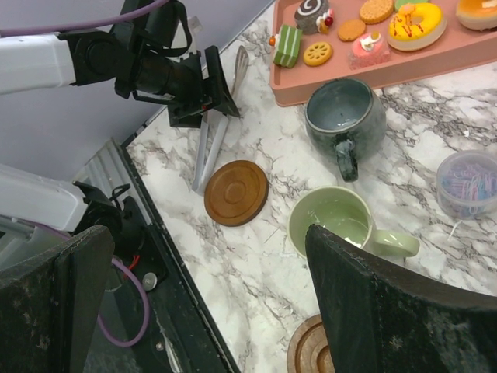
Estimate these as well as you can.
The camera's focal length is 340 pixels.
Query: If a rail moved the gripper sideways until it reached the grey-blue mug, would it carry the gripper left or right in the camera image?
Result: Right.
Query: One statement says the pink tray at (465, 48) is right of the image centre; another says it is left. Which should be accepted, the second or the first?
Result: The first.
